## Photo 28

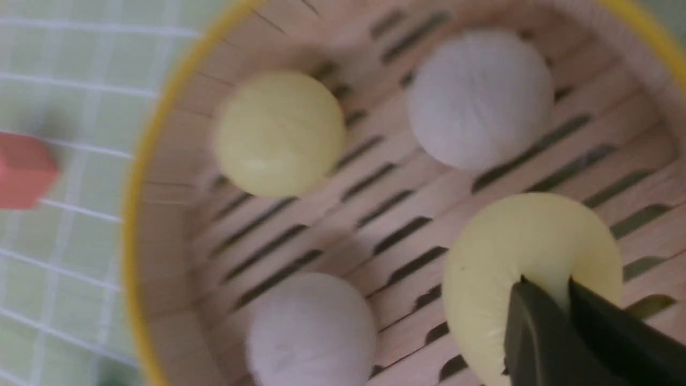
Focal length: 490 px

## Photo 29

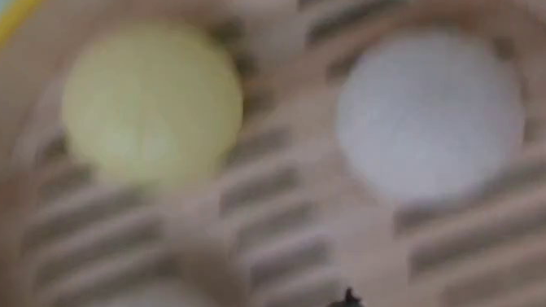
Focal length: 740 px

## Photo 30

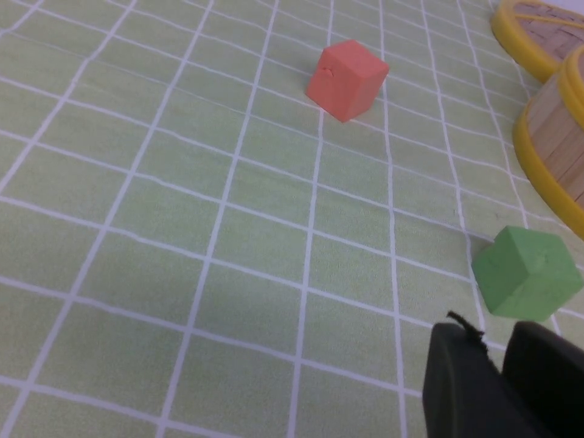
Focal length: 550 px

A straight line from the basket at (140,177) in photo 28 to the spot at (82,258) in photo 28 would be 0.14 metres long.
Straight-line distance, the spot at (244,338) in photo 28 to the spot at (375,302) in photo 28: 0.07 metres.
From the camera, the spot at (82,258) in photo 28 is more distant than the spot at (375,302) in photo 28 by 0.11 metres.
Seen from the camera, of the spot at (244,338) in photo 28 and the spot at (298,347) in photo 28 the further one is the spot at (244,338) in photo 28.
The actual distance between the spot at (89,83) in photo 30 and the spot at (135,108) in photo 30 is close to 0.03 metres.
